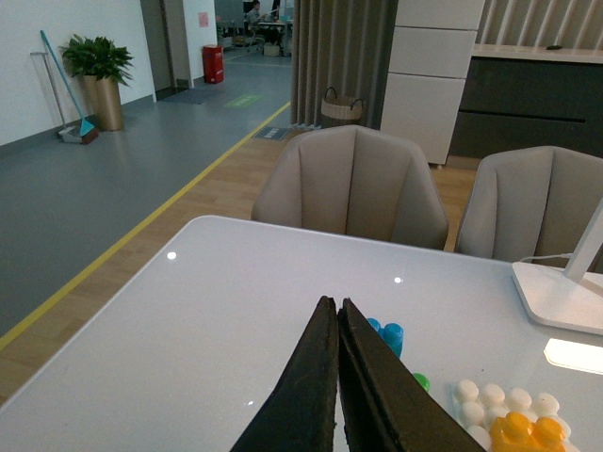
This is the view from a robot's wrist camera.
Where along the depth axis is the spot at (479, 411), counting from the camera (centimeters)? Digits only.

45.1

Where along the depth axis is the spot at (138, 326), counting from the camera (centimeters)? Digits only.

59.8

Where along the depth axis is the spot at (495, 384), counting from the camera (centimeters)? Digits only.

51.6

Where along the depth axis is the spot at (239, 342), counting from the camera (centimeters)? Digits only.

57.8

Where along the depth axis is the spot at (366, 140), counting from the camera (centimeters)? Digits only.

89.6

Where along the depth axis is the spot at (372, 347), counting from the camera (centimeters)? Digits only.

7.9

